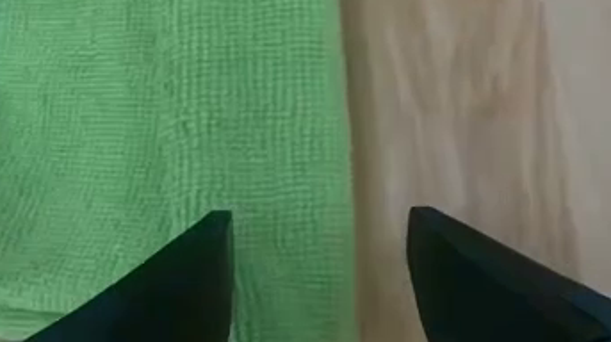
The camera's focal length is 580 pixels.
You're trying to reach the green towel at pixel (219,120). Move left or right? Tell me briefly.

For the green towel, it's left.

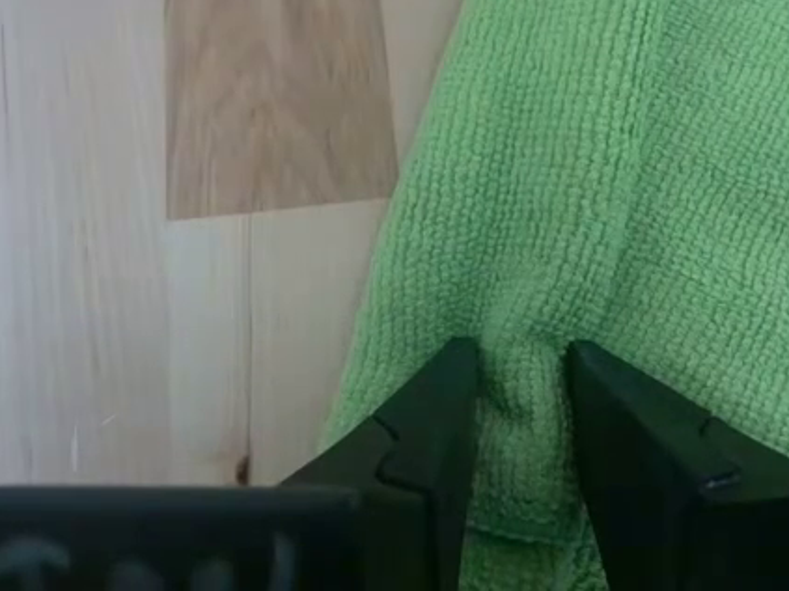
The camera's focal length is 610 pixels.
You're trying to reach the green towel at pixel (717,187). Move left or right? Tell me briefly.

For the green towel, it's right.

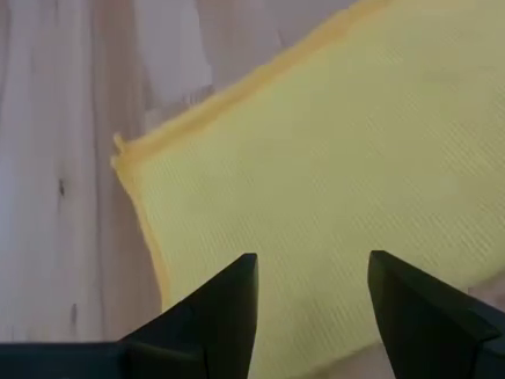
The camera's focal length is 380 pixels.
You're trying to reach the yellow towel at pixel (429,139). Move left or right? Tell me briefly.

For the yellow towel, it's right.

